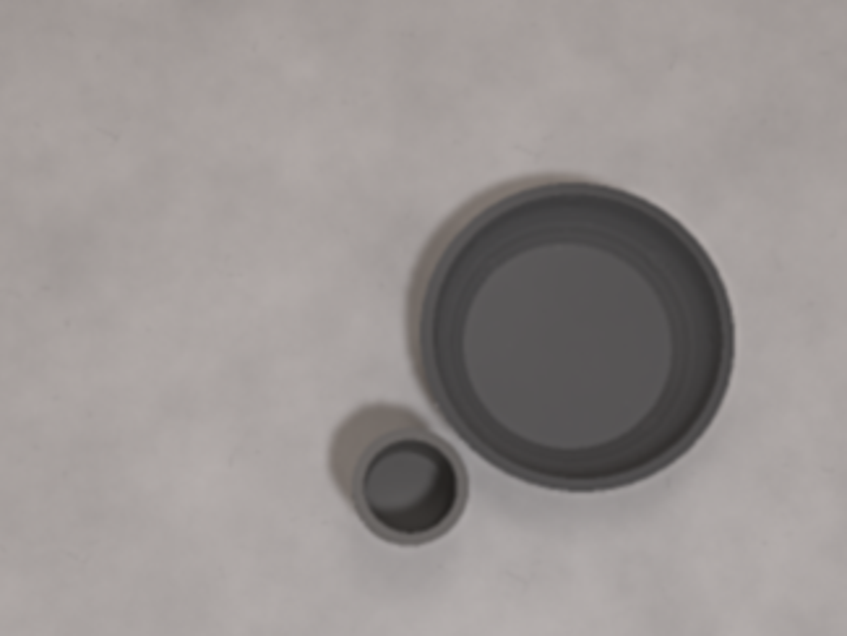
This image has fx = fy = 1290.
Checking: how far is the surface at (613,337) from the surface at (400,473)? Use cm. 10.0 cm
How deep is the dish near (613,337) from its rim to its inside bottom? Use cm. 2.2 cm
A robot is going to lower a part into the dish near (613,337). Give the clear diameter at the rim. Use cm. 10.9 cm
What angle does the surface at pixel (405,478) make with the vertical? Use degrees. 90 deg
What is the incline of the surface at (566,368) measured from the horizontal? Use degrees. 0 deg
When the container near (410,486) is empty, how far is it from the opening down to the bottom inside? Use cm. 3.3 cm
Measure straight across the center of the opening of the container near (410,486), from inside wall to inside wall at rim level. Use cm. 3.4 cm
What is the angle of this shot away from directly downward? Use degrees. 12 deg
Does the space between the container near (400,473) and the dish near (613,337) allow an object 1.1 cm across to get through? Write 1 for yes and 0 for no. 0
